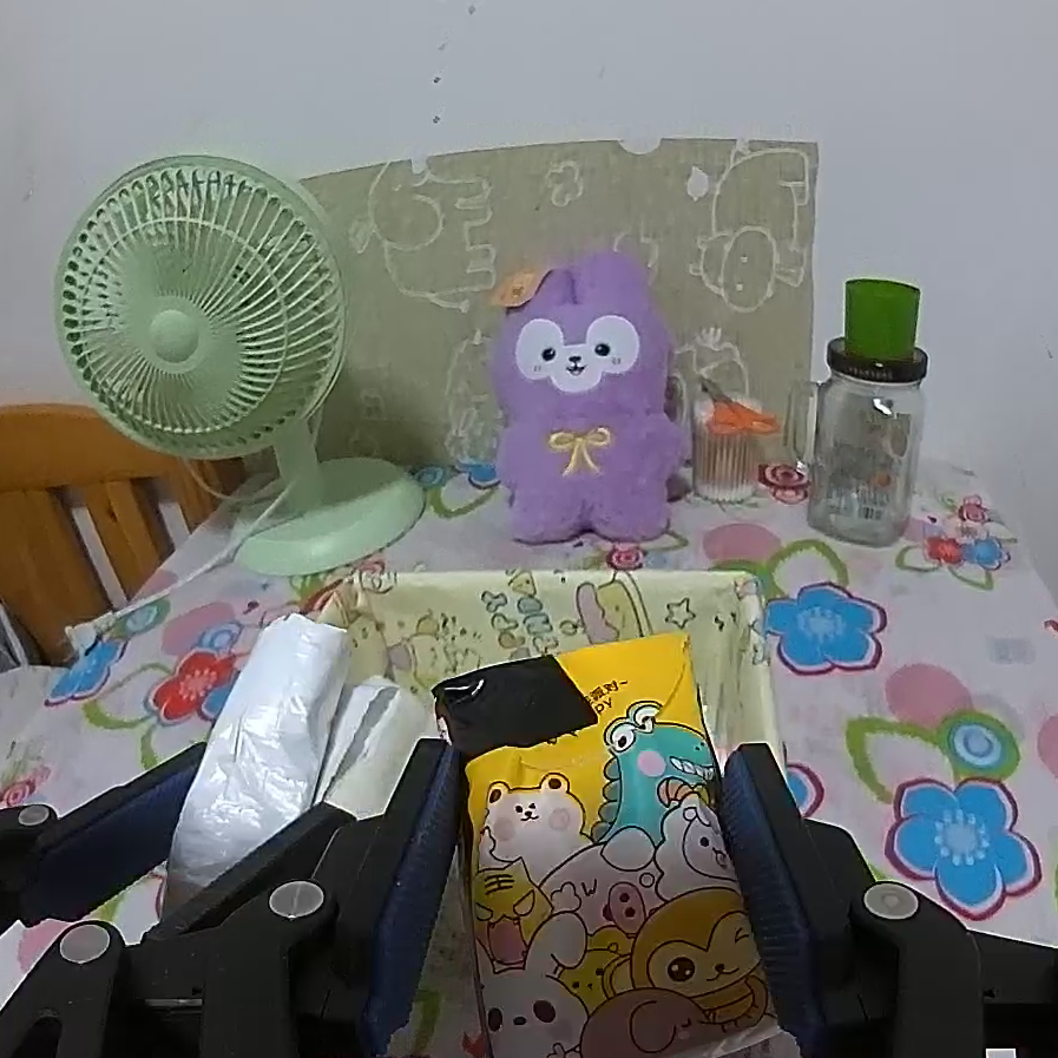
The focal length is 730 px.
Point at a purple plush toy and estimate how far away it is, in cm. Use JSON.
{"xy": [582, 357], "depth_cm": 50.6}
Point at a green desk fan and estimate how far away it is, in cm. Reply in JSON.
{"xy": [201, 283], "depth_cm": 36.5}
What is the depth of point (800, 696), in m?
0.389
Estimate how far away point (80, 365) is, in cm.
40.0
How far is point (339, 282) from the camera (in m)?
0.402
